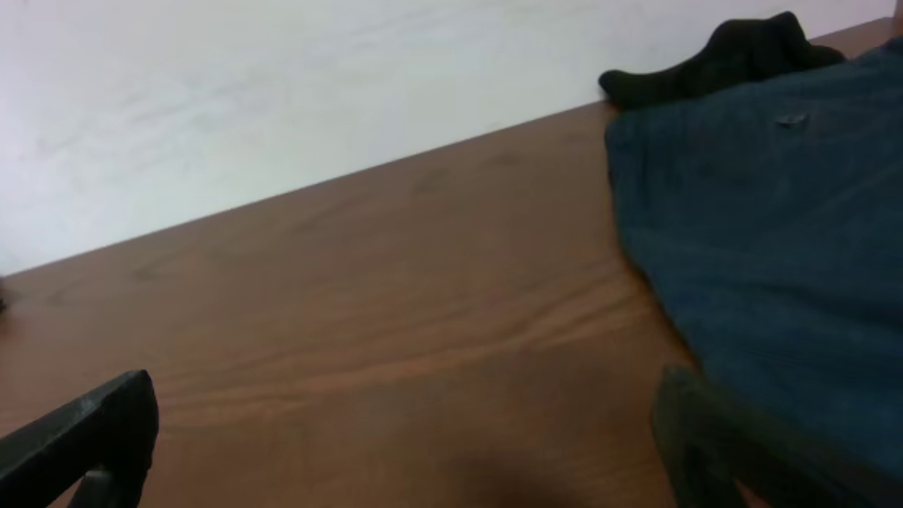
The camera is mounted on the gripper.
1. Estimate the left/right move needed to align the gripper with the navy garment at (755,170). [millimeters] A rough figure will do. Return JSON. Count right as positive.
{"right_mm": 219}
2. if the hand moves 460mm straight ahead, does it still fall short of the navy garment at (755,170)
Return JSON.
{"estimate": false}
